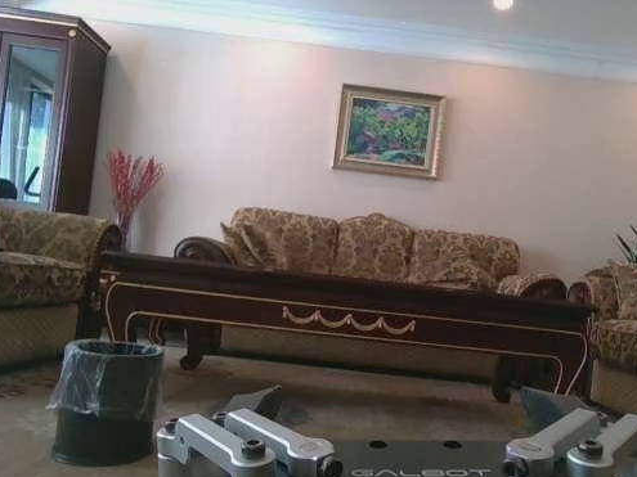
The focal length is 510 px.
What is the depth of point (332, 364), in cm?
288.0
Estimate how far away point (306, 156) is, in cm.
380.0
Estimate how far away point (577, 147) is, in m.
3.846
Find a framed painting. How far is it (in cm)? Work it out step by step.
Location: (389, 135)
Edges: (339, 126), (440, 138)
Apparent span = sqrt((440 - 339)^2 + (138 - 126)^2) = 102 px
Actual span ≈ 76.7 cm
Depth = focal length * actual span / apparent span = 510 * 76.7 / 102 = 383.5 cm
